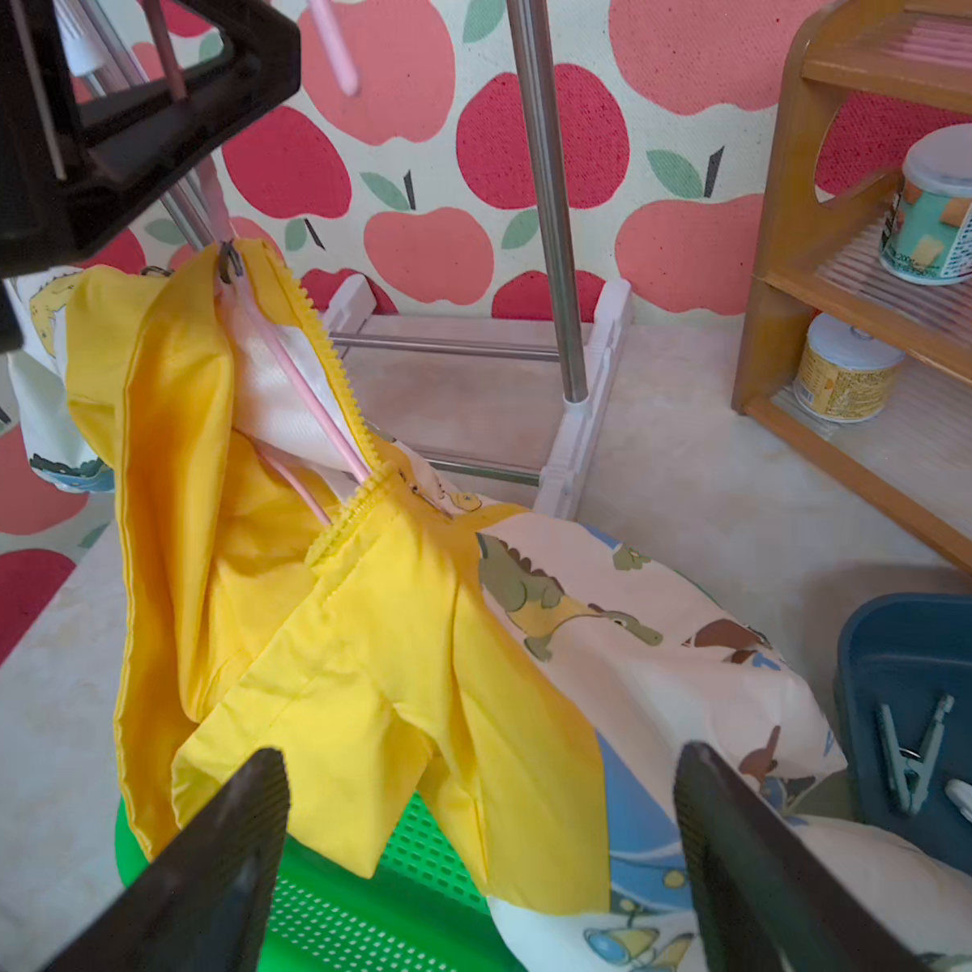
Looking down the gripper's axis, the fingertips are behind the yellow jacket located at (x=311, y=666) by 3.3 inches.
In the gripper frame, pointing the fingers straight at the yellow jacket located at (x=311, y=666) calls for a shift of 2.4 inches to the left and 2.3 inches down.
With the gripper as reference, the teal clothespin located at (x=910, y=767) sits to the right.
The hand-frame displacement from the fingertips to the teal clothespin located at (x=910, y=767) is 10.7 inches to the right, 8.7 inches down and 6.6 inches forward.
